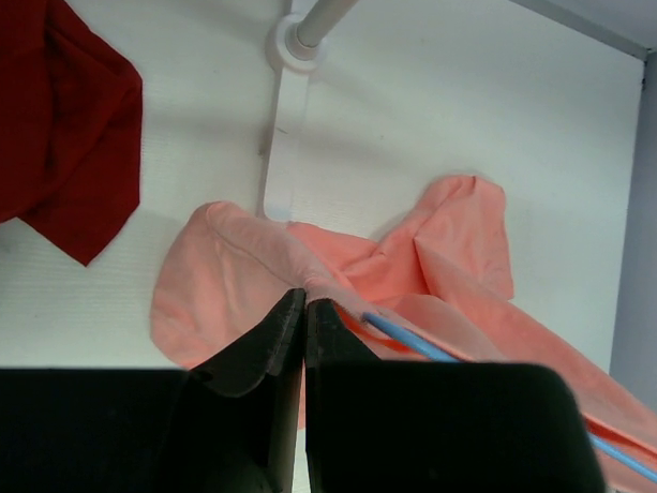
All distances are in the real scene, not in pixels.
point (318, 27) to point (3, 101) dist - 25 centimeters
lens-to-point (24, 207) distance - 31 centimeters
camera range to point (548, 298) - 62 centimeters
depth reading for point (428, 285) - 48 centimeters
more remote of point (318, 27) and point (3, 101) - point (318, 27)
deeper of point (191, 16) and point (576, 263) - point (576, 263)
